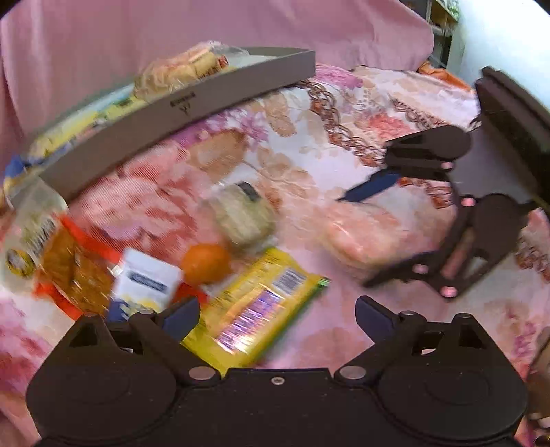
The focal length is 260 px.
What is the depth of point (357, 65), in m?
0.494
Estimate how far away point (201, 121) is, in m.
0.209
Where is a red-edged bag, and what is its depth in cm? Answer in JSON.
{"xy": [72, 268], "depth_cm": 13.4}
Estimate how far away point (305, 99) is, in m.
0.263
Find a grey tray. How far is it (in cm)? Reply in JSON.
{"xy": [206, 100], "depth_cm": 19.5}
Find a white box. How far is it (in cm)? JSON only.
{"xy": [148, 282], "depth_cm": 15.4}
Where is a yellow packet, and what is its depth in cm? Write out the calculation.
Pixel: (254, 309)
Endpoints: (227, 286), (280, 334)
Apparent size = sqrt((280 - 227)**2 + (334 - 286)**2) = 72 px
Actual size ~ 4.8 cm
Distance = focal length * actual size / apparent size = 260 * 4.8 / 72 = 17.3 cm
